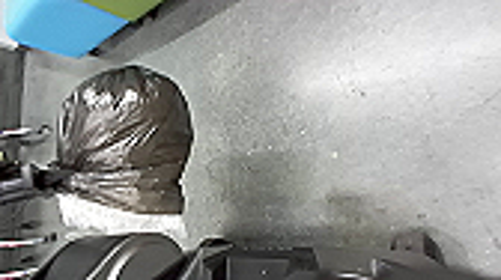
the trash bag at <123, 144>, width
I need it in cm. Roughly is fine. Approx. 25 cm.
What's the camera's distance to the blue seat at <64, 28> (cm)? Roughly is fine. Approx. 126 cm.
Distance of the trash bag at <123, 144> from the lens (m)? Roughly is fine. Approx. 0.50 m.
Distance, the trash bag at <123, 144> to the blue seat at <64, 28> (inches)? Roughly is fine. Approx. 44 in.
